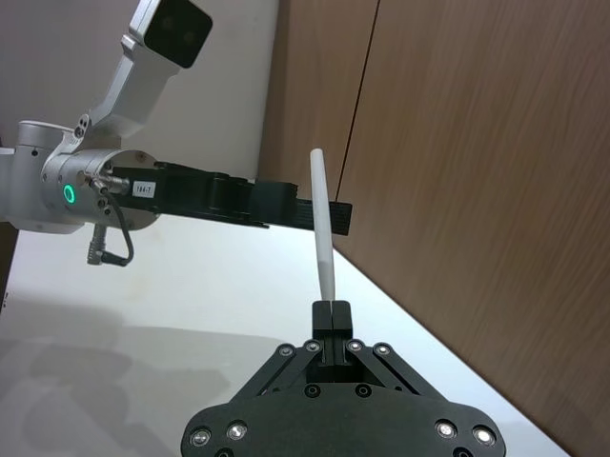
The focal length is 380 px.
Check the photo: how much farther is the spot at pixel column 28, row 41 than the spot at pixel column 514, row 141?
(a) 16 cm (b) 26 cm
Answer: b
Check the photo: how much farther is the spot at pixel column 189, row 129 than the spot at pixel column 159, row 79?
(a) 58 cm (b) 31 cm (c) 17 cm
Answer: a
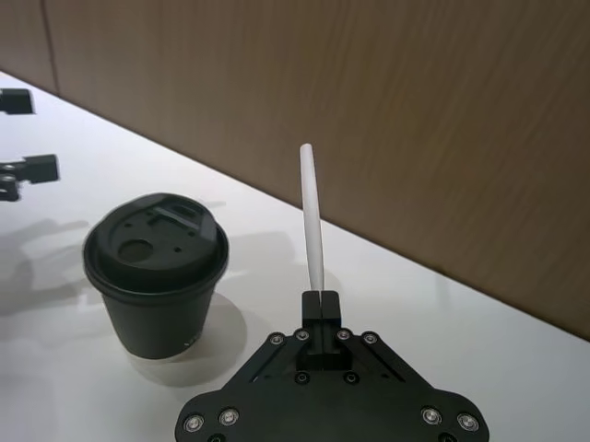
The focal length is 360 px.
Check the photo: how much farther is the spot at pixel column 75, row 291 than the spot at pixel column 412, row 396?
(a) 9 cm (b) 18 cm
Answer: b
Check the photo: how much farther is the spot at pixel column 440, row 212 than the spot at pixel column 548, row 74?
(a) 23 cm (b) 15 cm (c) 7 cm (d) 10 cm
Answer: d
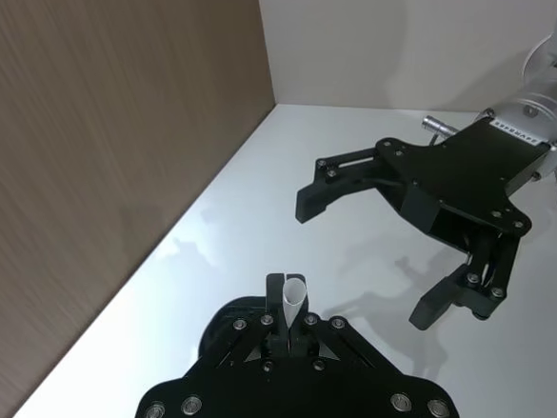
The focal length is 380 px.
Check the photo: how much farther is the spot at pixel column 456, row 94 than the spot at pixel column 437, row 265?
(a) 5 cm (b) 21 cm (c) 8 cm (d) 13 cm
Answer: b
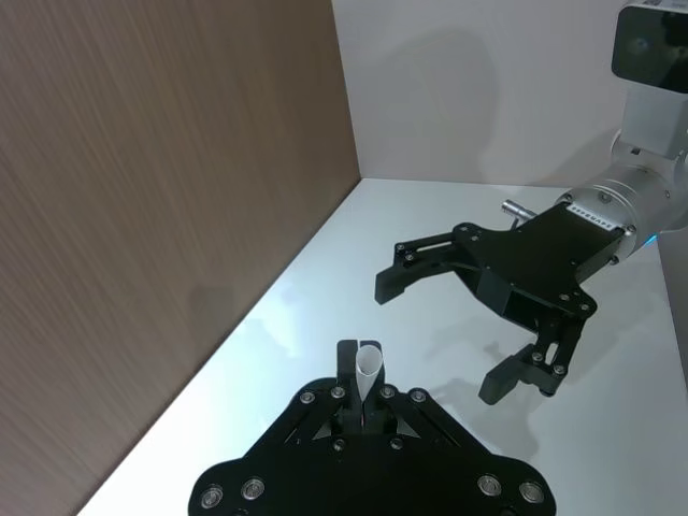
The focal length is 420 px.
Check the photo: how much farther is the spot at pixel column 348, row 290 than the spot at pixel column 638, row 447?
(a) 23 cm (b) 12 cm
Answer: a
